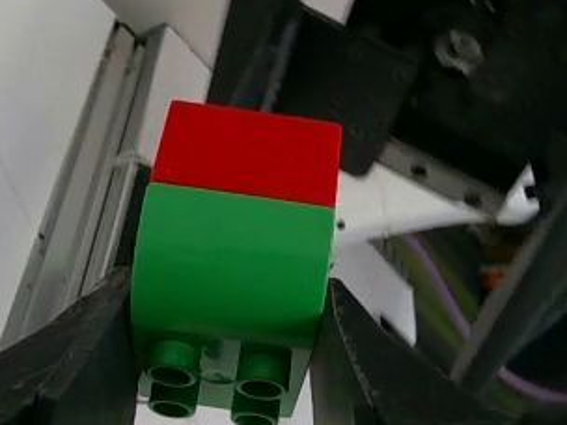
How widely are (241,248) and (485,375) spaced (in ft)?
0.347

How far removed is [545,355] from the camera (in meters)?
4.167

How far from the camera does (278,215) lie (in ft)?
0.400

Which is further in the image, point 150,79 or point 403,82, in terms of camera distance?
point 150,79

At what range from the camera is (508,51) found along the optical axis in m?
0.205

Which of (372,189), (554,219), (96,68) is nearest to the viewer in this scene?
(554,219)

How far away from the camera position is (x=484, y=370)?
0.648 ft

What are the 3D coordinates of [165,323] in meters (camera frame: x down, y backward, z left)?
(0.019, -0.123, 0.020)

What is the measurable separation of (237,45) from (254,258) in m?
0.099

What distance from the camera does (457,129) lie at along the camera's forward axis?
240 millimetres

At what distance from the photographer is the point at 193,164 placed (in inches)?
4.93

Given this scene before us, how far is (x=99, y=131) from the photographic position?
68.0 centimetres

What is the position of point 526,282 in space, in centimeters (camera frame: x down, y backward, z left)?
(1.8, -19.4, -6.3)

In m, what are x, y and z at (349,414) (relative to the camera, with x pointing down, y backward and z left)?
(0.023, -0.084, -0.007)

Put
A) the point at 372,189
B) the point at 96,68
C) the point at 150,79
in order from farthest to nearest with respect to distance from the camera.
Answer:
1. the point at 150,79
2. the point at 96,68
3. the point at 372,189

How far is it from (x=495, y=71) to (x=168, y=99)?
57.7cm

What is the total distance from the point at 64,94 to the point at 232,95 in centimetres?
47.1

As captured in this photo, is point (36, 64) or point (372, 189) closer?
point (372, 189)

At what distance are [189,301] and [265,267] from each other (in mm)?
14

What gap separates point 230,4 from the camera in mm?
202

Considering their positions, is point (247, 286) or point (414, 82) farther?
point (414, 82)

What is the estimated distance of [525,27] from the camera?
7.86 inches

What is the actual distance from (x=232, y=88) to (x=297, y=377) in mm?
98
